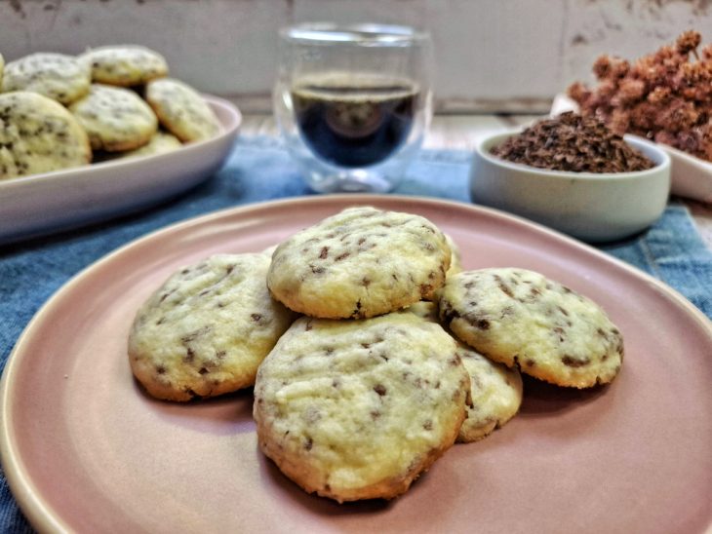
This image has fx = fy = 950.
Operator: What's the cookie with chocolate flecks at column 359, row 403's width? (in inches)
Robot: roughly 2.5 inches
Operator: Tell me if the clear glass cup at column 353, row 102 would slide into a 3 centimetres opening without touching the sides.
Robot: no
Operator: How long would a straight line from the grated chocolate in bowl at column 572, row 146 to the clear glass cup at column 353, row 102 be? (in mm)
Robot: Roughly 104 millimetres.
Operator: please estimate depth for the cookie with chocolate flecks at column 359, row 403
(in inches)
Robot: About 10.8 inches.
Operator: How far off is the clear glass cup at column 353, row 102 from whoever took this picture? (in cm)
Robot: It's 44.6 centimetres away.
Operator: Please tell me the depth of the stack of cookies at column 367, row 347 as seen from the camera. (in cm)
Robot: Its depth is about 28.3 centimetres.
